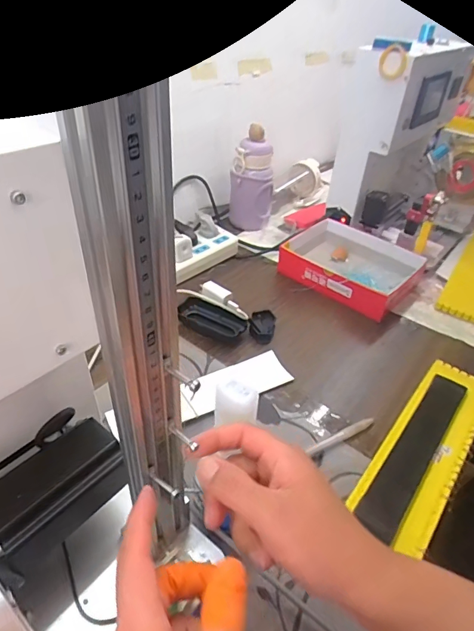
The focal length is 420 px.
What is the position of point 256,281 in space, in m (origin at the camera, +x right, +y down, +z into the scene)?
(0.036, -0.063, 0.772)

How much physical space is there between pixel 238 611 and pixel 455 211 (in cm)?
92.0

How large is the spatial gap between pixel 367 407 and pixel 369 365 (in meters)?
0.083

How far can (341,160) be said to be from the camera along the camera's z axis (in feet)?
2.683

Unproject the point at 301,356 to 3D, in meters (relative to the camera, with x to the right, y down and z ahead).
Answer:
(0.094, 0.060, 0.612)

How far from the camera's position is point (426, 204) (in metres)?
0.752

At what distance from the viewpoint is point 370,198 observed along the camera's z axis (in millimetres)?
836

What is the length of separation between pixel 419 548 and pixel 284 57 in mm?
1336

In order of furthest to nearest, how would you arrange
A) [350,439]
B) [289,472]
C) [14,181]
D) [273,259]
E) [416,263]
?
[273,259], [416,263], [350,439], [289,472], [14,181]

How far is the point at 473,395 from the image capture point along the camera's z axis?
0.553 meters

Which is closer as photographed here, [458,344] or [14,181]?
[14,181]

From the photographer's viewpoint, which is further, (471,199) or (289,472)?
(471,199)

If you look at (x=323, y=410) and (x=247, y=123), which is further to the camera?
(x=247, y=123)

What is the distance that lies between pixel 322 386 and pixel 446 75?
679 mm

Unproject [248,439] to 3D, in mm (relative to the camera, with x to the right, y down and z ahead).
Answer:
(8, 88, 300)

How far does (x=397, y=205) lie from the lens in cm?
100.7

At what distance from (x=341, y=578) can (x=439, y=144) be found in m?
0.855

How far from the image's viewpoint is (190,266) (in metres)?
0.739

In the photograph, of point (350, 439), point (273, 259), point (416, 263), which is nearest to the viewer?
point (350, 439)

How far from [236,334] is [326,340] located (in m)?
0.140

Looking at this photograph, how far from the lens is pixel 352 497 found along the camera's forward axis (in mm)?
443

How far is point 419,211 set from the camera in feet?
2.543

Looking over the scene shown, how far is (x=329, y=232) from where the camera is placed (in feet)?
2.798
